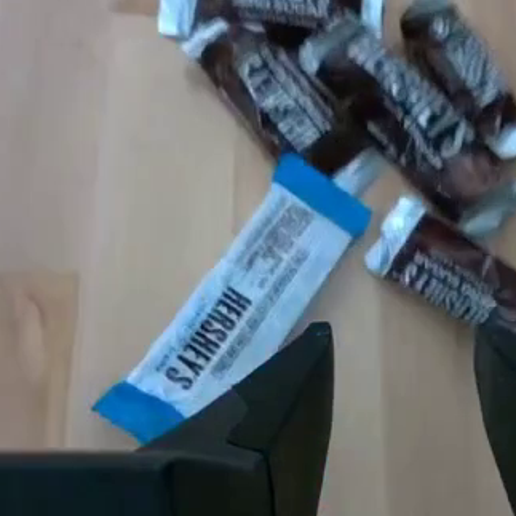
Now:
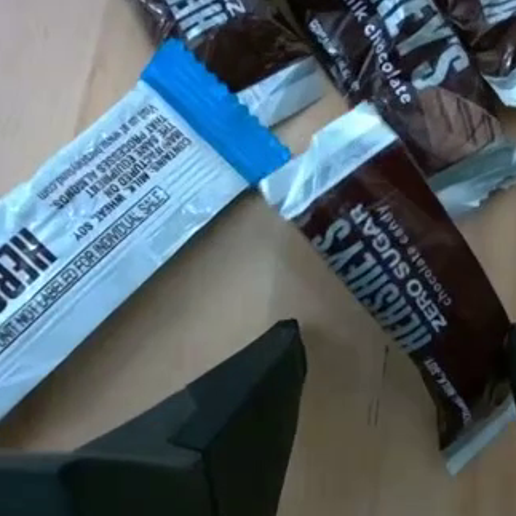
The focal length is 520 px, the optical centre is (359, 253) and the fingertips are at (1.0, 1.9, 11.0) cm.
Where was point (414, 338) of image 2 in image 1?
[477, 312]
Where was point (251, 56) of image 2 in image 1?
[336, 154]
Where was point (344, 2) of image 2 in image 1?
[389, 111]
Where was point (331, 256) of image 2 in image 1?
[411, 285]
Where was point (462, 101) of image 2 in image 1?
[475, 160]
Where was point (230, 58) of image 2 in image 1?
[326, 158]
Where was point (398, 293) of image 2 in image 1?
[457, 295]
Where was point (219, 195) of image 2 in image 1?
[337, 247]
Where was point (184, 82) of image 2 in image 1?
[302, 179]
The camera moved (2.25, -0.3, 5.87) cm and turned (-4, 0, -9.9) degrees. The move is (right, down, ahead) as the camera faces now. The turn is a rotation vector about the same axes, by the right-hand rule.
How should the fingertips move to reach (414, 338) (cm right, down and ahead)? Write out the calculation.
In image 1: (477, 312)
Lens distortion: small
Without the rotation = (477, 312) rotated by (4, 0, 9.9) degrees = (467, 295)
Parallax in x = 467 - 414 = 53 px
Pixels from centre = 467 - 359 = 108 px
Depth = (focal length * move right - pixels from centre * move ahead) / parallax = (520 * 2.25 - 108 * 5.87) / 53 = (1170 - 633.96) / 53 = 536.04 / 53 = 10.1 cm
Right of the camera = (x - centre x) * depth / focal length = (414 - 359) * 10.1 / 520 = 1.1 cm
Down from the camera = (y - centre y) * depth / focal length = (338 - 253) * 10.1 / 520 = 1.7 cm
Offset = (right, down, depth) - fingertips = (1.1, 1.7, 10.1) - (1.0, 1.9, 11.0) = (0.1, -0.2, -0.9) cm
Between the fingers? yes
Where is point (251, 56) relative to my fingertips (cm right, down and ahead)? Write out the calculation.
In image 1: (336, 154)
Lens distortion: small
Without the rotation = (336, 154) rotated by (4, 0, 9.9) degrees = (356, 113)
Parallax in x = 356 - 251 = 105 px
Pixels from centre = 356 - 359 = -3 px
Depth = (focal length * move right - pixels from centre * move ahead) / parallax = (520 * 2.25 - (-3) * 5.87) / 105 = (1170 - (-17.61)) / 105 = 1187.61 / 105 = 11.3 cm
Right of the camera = (x - centre x) * depth / focal length = (251 - 359) * 11.3 / 520 = -2.3 cm
Down from the camera = (y - centre y) * depth / focal length = (56 - 253) * 11.3 / 520 = -4.3 cm
Offset = (right, down, depth) - fingertips = (-2.3, -4.3, 11.3) - (1.0, 1.9, 11.0) = (-3.3, -6.2, 0.3) cm
Between the fingers? no
